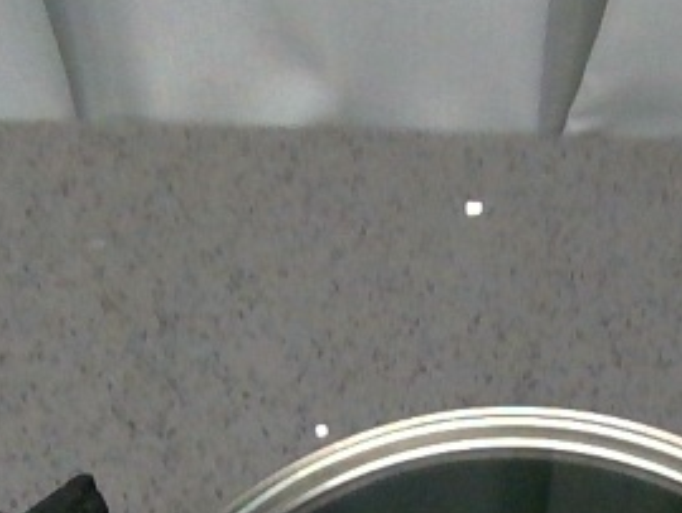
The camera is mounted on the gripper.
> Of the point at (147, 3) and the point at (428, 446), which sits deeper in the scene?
I'd go with the point at (147, 3).
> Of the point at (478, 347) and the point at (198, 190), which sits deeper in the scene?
I'd go with the point at (198, 190).
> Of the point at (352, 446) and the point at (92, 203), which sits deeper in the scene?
I'd go with the point at (92, 203).
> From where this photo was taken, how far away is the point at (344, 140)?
It's roughly 41 centimetres from the lens.
